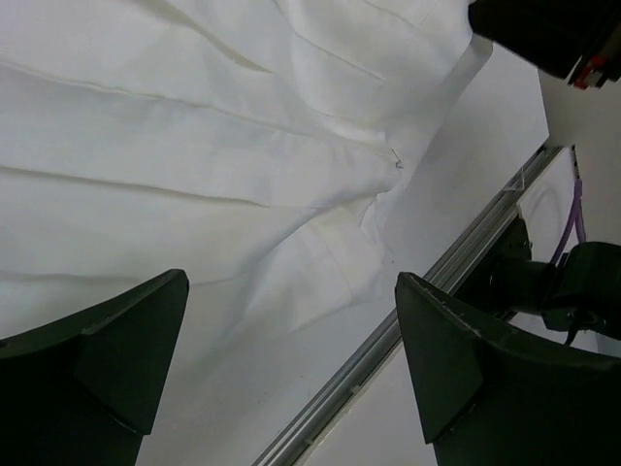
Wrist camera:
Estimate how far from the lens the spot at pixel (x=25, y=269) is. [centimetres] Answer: 18.2 centimetres
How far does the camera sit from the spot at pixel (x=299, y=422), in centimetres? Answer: 30.0 centimetres
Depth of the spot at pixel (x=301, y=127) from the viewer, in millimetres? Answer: 279 millimetres
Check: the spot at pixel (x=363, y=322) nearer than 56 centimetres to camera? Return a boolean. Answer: true
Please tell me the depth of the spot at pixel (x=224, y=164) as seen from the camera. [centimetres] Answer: 24.4 centimetres
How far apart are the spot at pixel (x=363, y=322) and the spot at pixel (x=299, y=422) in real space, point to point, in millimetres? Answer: 98 millimetres
